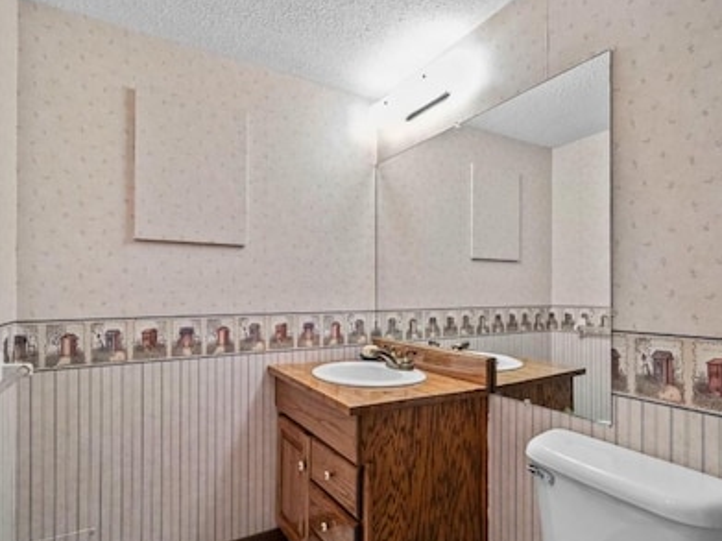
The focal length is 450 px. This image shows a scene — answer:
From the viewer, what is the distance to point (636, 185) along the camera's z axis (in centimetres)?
111

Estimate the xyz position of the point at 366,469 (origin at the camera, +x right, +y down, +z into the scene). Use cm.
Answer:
(2, 61, 135)

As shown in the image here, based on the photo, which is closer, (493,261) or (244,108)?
(493,261)

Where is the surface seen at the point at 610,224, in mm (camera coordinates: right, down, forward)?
(670, -122, 1170)

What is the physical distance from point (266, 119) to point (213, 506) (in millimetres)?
1676

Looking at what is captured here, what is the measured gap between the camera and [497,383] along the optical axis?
151 centimetres

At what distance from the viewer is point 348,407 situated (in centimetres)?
132

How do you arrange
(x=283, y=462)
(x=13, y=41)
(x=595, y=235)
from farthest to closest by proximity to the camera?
(x=283, y=462)
(x=13, y=41)
(x=595, y=235)

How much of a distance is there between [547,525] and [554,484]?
117mm

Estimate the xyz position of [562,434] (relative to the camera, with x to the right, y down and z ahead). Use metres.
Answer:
(0.53, 0.43, 1.14)

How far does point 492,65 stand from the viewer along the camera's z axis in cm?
162

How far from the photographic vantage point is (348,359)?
2176 mm

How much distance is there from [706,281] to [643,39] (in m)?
0.62

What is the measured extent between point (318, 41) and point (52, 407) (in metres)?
1.70

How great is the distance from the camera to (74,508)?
5.47 feet

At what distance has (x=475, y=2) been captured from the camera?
158 cm

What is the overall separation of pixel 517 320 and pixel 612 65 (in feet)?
2.65

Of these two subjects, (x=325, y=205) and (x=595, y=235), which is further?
(x=325, y=205)

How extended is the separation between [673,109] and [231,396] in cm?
181

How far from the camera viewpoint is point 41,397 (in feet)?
5.36

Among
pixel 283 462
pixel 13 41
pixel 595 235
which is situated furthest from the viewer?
pixel 283 462

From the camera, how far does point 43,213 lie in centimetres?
164

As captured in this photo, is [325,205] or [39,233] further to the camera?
[325,205]
